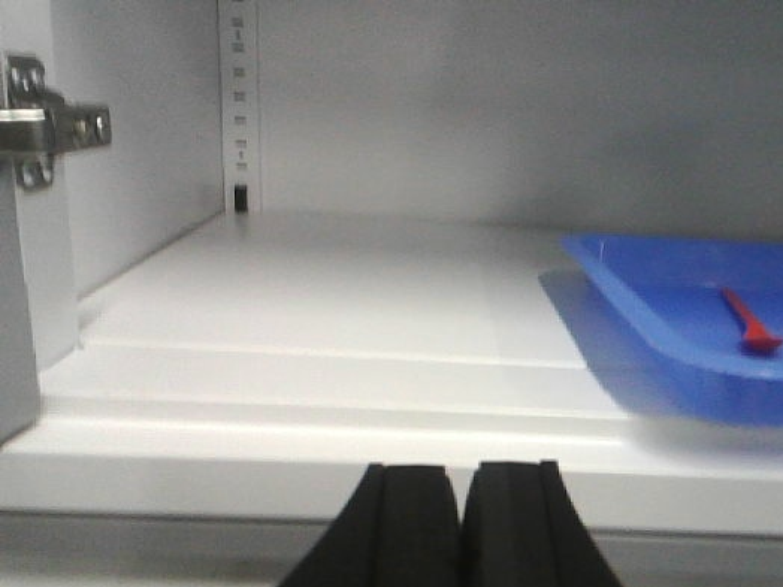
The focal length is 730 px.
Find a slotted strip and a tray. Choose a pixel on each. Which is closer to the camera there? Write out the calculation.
Slotted strip: pixel (238, 103), depth: about 62.0 cm
Tray: pixel (779, 383), depth: about 24.8 cm
Depths: 24.8 < 62.0
Answer: tray
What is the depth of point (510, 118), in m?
0.64
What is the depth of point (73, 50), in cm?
34.1
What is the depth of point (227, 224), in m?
0.59
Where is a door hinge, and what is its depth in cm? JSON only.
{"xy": [36, 126], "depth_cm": 23.2}
